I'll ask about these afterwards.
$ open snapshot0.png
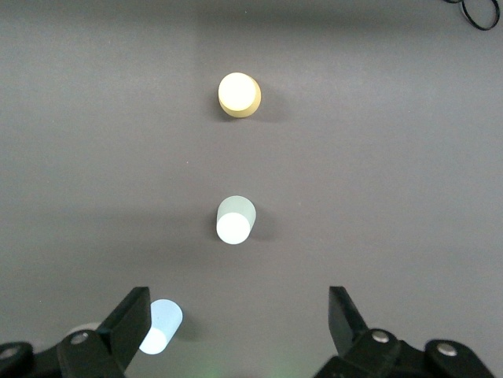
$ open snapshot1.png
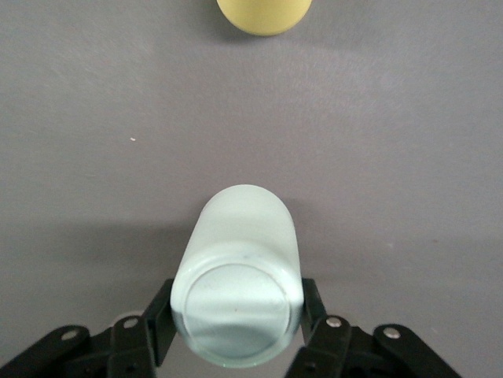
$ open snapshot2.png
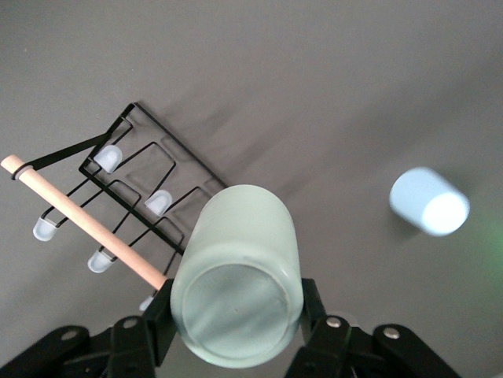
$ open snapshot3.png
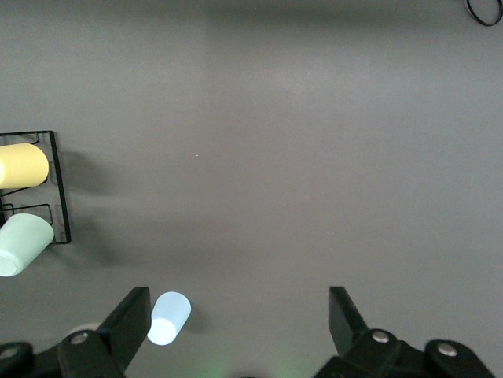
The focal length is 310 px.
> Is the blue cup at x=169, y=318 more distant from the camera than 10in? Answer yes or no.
yes
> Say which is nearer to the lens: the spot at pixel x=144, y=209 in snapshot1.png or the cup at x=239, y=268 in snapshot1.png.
The cup at x=239, y=268 in snapshot1.png is closer.
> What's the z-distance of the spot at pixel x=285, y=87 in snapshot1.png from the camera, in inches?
Estimated at 9.3in.
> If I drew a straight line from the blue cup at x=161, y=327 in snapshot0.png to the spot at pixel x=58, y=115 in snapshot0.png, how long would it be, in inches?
Straight line: 17.3in.
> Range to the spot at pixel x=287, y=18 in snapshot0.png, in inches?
The spot at pixel x=287, y=18 in snapshot0.png sits about 20.5in away.
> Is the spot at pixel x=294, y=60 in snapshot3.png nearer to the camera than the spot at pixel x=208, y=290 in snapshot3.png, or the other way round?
The spot at pixel x=294, y=60 in snapshot3.png, I think.
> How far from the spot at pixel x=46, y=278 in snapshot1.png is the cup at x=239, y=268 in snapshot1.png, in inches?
About 8.6in, straight-line.
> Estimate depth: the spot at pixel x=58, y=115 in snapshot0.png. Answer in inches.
Maybe 21.9in.
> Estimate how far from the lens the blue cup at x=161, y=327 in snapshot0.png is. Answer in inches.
Roughly 22.4in.
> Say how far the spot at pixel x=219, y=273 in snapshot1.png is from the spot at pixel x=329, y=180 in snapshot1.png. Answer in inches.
5.9in or so.
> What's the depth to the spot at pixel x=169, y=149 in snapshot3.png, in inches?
Around 22.9in.
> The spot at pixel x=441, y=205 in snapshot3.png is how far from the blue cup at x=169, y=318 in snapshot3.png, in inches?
Best guess: 22.6in.
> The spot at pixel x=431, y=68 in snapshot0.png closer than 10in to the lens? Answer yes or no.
no
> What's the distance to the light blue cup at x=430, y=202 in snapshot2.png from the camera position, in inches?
14.9in or so.
